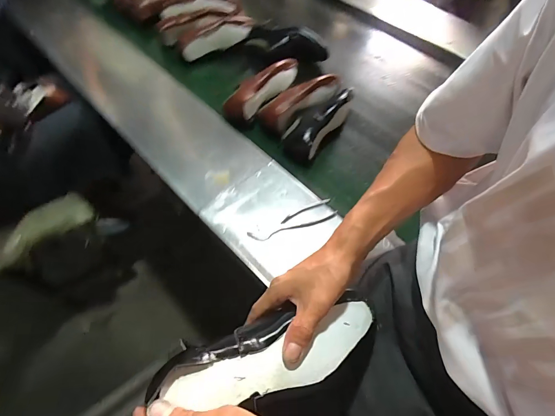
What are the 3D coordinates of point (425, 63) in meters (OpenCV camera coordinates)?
(0.490, -0.480, 1.053)

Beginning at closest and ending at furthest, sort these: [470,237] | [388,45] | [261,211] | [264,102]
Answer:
[470,237]
[261,211]
[264,102]
[388,45]

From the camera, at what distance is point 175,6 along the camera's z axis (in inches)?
45.52

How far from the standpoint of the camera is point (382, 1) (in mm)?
1227

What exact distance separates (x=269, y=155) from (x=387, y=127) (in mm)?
357

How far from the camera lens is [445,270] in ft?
1.00

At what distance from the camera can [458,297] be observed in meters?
0.31

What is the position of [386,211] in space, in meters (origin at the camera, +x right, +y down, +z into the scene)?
(0.129, 0.004, 0.378)

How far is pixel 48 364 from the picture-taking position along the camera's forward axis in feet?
4.06

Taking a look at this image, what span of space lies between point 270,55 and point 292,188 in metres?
0.54

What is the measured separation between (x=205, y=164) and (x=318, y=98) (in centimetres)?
37.1

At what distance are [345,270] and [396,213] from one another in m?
0.10

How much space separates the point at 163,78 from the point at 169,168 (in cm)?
41.4

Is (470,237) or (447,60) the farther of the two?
(447,60)

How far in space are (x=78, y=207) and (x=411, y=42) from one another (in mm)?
1188

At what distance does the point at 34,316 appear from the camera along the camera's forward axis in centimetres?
125.8

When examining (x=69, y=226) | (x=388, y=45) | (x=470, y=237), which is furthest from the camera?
(x=388, y=45)

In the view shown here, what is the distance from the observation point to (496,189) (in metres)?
0.25

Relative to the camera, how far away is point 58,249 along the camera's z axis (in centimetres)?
114.0

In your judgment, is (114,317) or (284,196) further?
(114,317)

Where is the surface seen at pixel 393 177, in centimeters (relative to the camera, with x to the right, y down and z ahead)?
(14.1, -3.8, 38.8)

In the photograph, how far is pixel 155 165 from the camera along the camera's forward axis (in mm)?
795

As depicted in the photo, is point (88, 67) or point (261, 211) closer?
point (261, 211)
